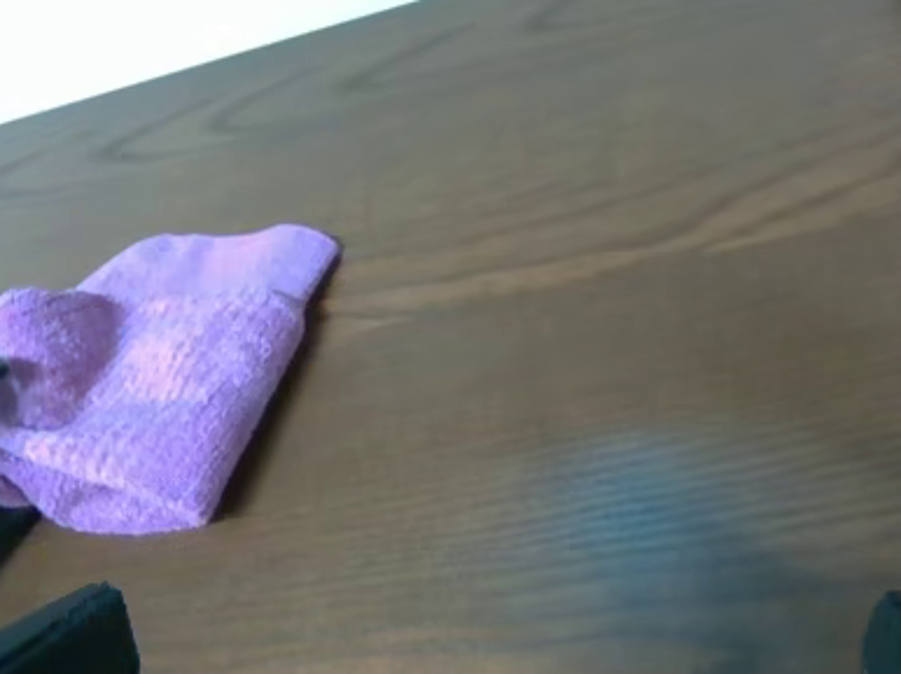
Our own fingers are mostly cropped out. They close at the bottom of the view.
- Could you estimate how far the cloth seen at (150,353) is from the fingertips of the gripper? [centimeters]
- approximately 32 cm
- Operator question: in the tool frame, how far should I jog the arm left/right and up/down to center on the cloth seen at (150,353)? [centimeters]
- left by 16 cm, down by 7 cm
